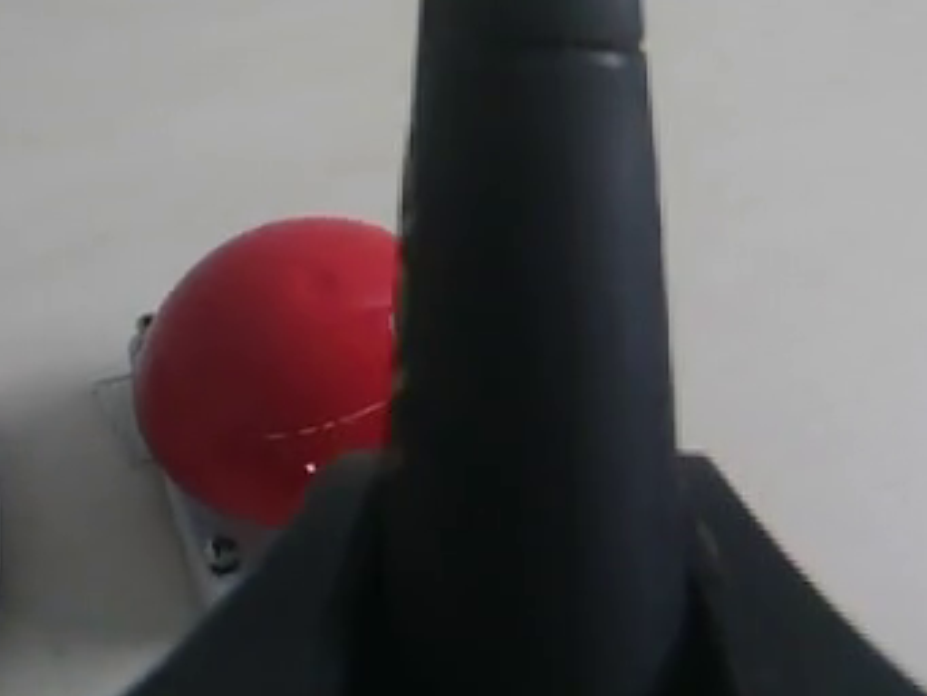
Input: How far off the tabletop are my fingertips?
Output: 232 millimetres
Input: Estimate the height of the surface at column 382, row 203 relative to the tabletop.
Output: 0 millimetres
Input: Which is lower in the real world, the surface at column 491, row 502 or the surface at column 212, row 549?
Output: the surface at column 212, row 549
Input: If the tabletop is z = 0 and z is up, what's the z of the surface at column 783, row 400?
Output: 0 millimetres
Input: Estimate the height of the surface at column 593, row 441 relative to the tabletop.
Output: 264 millimetres
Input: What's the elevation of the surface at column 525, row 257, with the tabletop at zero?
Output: 269 millimetres
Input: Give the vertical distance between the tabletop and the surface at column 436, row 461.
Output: 261 millimetres
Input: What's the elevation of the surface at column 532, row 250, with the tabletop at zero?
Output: 269 millimetres
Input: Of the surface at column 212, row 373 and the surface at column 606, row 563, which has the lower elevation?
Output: the surface at column 212, row 373
